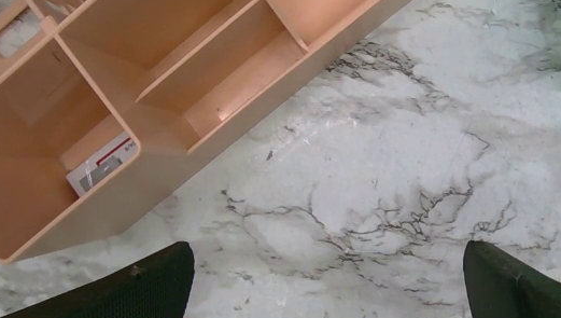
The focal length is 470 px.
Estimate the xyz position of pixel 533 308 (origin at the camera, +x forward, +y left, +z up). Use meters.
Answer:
(0.088, -0.052, -0.031)

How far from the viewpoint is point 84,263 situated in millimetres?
310

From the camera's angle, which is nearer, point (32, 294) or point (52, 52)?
point (52, 52)

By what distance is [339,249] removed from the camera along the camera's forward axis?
0.274m

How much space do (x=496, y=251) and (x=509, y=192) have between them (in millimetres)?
150

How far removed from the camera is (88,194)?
0.211 meters

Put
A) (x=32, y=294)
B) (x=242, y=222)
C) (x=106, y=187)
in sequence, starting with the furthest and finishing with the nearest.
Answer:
(x=32, y=294) > (x=242, y=222) > (x=106, y=187)

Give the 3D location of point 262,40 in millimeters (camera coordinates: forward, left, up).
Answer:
(263, 9, 64)

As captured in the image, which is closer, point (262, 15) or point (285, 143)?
point (262, 15)

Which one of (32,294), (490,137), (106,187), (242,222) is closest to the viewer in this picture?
(106,187)

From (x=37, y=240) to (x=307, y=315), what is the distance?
14.7 cm

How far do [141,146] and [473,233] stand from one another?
0.182 metres

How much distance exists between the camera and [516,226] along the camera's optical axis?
0.251m

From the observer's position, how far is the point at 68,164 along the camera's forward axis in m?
0.307

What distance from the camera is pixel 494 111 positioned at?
255 millimetres

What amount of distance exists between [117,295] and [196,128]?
0.603 feet

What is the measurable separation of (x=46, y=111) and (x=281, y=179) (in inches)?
4.96

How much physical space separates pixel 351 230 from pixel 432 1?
0.460ft

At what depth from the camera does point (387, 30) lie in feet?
0.886

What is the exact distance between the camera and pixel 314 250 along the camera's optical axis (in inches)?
10.91

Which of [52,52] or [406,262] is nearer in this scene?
[52,52]

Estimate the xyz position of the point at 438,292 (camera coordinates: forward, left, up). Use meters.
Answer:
(0.260, -0.093, -0.079)

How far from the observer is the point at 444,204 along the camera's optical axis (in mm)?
261
